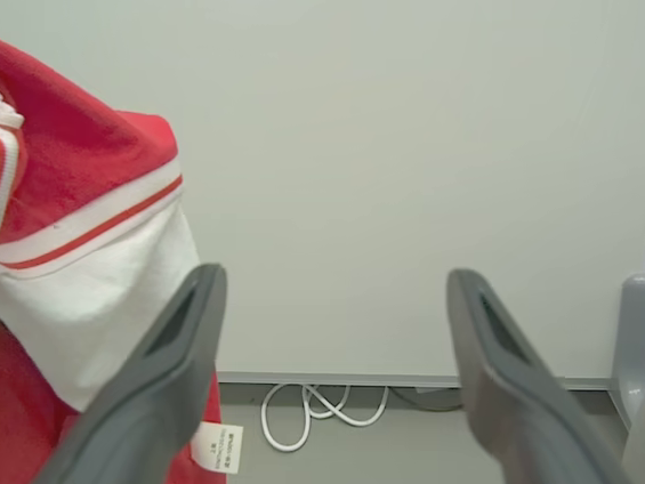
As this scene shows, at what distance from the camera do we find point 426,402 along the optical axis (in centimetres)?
86.5

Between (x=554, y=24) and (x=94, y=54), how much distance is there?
1.784 ft

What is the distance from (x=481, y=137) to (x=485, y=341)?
610mm

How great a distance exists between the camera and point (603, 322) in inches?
28.53

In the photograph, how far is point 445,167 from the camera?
678 mm

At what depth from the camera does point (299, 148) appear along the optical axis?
702 millimetres

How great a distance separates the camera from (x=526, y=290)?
2.376 ft

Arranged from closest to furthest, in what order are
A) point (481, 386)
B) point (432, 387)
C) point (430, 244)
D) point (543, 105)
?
point (481, 386)
point (543, 105)
point (430, 244)
point (432, 387)

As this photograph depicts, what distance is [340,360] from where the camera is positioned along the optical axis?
820 mm

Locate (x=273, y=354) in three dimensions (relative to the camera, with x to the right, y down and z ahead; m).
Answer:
(-0.076, 0.170, 0.838)

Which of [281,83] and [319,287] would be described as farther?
[319,287]

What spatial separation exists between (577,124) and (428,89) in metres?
0.175

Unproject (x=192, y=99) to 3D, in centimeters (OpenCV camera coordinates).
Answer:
(-16.3, -17.6, 70.1)

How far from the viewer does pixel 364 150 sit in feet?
2.258

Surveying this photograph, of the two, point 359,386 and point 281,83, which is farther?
point 359,386

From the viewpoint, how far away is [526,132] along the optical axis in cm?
64.5

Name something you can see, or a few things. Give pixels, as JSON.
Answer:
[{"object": "white cable", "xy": [312, 414]}]

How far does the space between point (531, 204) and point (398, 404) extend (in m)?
0.386
